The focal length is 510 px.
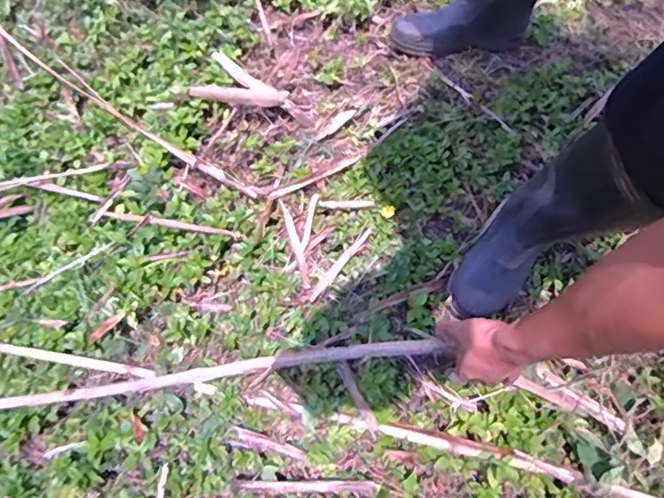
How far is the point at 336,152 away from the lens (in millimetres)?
919

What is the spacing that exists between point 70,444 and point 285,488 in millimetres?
358

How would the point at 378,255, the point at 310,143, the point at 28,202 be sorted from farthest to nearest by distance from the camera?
the point at 28,202 > the point at 310,143 > the point at 378,255

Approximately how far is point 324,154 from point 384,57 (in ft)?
0.848

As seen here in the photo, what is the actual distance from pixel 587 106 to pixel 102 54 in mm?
1021

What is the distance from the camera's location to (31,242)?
0.981m

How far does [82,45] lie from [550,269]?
1.096 meters

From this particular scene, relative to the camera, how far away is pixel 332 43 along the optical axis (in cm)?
107.0

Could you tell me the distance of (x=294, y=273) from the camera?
761 millimetres

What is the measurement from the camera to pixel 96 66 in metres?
1.129

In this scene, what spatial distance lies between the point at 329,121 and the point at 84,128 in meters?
0.526

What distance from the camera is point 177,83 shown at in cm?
104.0

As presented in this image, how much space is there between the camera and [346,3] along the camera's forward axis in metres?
1.085

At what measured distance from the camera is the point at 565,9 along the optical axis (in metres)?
1.121

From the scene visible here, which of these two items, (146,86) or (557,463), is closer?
(557,463)

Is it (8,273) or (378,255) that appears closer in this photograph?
(378,255)

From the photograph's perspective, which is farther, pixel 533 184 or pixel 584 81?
pixel 584 81

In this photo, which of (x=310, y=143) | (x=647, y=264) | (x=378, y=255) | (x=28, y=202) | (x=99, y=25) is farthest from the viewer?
(x=99, y=25)

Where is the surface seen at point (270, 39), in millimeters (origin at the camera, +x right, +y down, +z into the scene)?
(-131, -446, 1086)

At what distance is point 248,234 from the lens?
2.660 ft

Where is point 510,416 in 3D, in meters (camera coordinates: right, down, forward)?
(0.261, 0.244, 0.746)

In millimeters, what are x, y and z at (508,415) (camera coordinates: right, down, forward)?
(258, 242, 746)

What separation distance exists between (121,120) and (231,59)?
0.263 m
